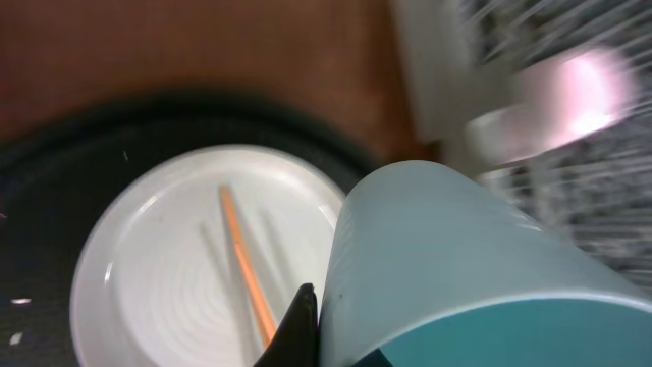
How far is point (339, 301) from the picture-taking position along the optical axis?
0.08 m

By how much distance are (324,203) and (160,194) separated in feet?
0.37

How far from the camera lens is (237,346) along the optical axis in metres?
0.23

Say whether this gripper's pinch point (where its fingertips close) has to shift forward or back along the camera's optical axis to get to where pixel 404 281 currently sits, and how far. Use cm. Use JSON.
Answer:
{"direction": "back", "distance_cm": 3.1}

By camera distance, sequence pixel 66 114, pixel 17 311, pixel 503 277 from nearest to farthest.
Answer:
pixel 503 277
pixel 17 311
pixel 66 114

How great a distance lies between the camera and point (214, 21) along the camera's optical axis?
0.843ft

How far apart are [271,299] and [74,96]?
0.19 m

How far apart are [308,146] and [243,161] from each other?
0.05 metres

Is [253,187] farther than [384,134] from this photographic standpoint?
No

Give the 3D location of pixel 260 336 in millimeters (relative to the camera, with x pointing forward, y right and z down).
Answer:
(231, -46, 107)

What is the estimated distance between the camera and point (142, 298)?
0.21m

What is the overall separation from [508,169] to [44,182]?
0.31m

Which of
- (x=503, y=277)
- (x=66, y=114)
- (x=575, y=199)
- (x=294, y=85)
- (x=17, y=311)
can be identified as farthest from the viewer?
(x=575, y=199)

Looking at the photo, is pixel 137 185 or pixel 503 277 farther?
pixel 137 185

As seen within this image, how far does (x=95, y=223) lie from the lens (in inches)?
8.32

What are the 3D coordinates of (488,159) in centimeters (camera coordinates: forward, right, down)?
(23.9, 11.7, -1.8)

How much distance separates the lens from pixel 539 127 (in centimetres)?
21.0

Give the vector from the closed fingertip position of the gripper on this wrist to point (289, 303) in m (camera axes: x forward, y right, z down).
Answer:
(0.145, -0.026, 0.053)

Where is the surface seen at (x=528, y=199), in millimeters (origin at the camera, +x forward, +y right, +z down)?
(219, 135, 10)

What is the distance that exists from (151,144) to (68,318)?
11.9 cm

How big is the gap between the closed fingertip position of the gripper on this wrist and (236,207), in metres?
0.16

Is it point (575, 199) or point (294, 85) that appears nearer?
point (294, 85)

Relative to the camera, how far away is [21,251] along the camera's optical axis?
19.8 centimetres

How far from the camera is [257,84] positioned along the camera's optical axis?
0.26m

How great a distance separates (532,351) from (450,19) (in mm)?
237

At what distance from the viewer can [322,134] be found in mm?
251

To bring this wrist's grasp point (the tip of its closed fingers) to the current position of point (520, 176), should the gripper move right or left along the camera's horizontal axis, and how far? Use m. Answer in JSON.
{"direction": "right", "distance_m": 0.133}
